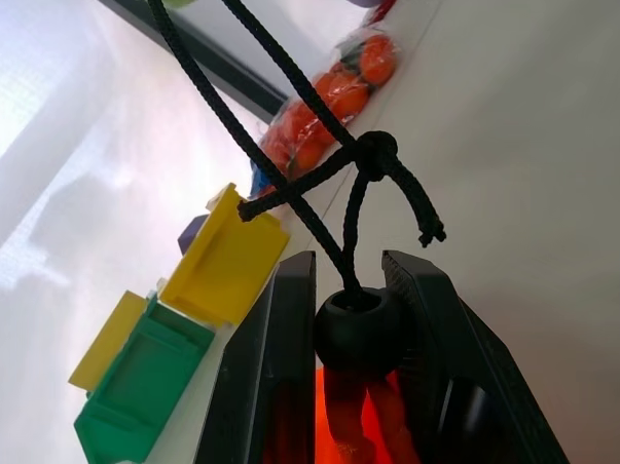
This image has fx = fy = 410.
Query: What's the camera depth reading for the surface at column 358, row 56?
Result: 409 mm.
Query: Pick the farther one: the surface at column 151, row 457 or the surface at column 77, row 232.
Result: The surface at column 77, row 232.
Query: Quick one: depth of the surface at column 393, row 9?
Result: 597 mm.
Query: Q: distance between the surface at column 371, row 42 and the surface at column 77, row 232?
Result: 710 mm.
